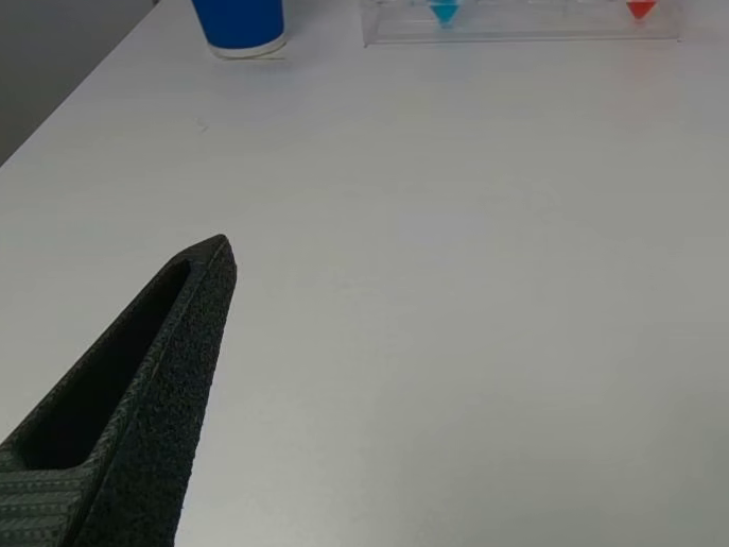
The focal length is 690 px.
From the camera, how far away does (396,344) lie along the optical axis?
29.9 centimetres

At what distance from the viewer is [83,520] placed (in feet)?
0.241

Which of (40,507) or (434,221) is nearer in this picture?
(40,507)

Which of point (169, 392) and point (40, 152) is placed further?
point (40, 152)

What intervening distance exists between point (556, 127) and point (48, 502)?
1.291ft

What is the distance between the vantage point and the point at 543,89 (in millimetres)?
456

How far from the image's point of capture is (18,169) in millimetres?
445

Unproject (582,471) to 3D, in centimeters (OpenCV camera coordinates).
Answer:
(7.9, 7.2, 24.1)

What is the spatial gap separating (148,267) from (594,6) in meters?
0.386

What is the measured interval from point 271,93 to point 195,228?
15.2 centimetres

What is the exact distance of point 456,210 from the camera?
36.5 centimetres

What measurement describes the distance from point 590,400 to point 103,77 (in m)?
0.436

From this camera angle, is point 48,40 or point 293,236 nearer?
point 293,236

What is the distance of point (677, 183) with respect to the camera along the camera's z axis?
0.361m

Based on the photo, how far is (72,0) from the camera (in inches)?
30.26

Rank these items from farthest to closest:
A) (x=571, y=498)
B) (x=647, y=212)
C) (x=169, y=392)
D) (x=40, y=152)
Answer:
(x=40, y=152)
(x=647, y=212)
(x=571, y=498)
(x=169, y=392)

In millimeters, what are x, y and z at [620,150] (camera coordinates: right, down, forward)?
(153, -74, 392)

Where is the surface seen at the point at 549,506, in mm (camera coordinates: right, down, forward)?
(65, 82, 233)

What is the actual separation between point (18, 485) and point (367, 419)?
0.202m

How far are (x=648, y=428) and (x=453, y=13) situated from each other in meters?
0.392

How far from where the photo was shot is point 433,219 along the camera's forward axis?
362mm

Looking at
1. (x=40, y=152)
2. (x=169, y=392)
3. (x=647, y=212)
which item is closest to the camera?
(x=169, y=392)

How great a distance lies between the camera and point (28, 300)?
353 millimetres
